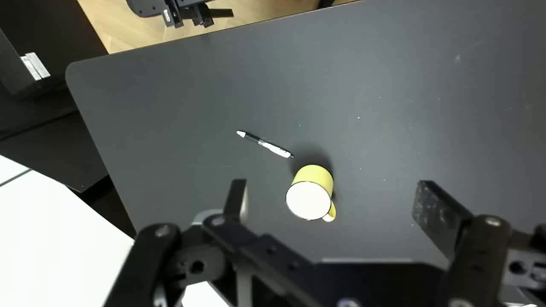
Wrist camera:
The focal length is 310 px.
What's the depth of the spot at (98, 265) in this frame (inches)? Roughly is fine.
Looks like 50 in.

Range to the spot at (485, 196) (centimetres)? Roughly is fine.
About 64 cm from the camera.

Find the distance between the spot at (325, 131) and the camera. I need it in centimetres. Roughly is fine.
That's 66 cm.

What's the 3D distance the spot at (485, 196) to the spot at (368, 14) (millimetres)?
roughly 435 mm

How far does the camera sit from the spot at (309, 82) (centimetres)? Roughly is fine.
I'd say 62 cm.

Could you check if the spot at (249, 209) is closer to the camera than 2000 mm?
yes

